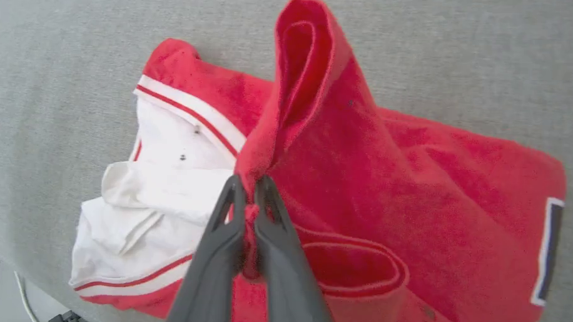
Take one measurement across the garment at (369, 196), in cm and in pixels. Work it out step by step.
Actual size ≈ 24.8 cm
Endpoints: (137, 132), (556, 248)
Size in the image = √((556 − 137)² + (248 − 132)²) = 435 px
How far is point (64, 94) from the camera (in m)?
0.295
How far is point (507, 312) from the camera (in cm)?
13.3
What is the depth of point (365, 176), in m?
0.144
